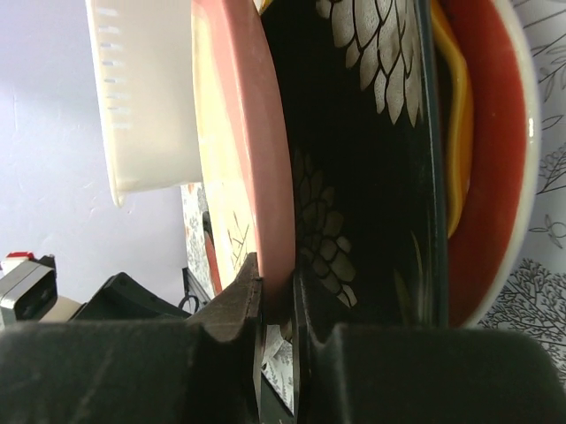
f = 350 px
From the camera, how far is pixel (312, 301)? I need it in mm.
Depth: 91 mm.
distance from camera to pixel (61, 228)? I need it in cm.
Close to 81.0 cm.
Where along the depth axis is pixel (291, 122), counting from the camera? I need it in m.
Estimated at 0.203 m.
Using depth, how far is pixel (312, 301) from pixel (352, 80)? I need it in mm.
Roughly 103 mm.
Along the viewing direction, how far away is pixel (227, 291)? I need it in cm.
Pixel (227, 291) sits about 9.9 cm away.
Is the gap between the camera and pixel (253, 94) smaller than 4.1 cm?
no
